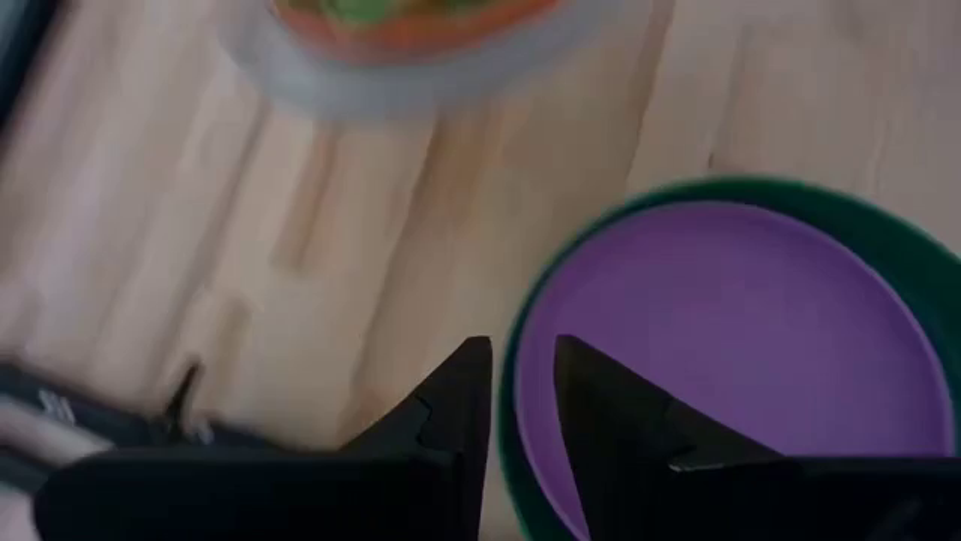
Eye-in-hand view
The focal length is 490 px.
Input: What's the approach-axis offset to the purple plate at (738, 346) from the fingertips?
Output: 12.9 cm.
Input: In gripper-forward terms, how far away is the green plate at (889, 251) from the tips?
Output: 14.2 cm.
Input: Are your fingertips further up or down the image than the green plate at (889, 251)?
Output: Down.
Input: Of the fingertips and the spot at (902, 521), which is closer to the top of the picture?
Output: The fingertips.
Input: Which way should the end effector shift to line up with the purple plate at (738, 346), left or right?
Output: Right.
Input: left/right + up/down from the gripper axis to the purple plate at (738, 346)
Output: Right: 12.2 cm, down: 6.5 cm.
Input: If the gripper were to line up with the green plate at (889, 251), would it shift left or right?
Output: Right.
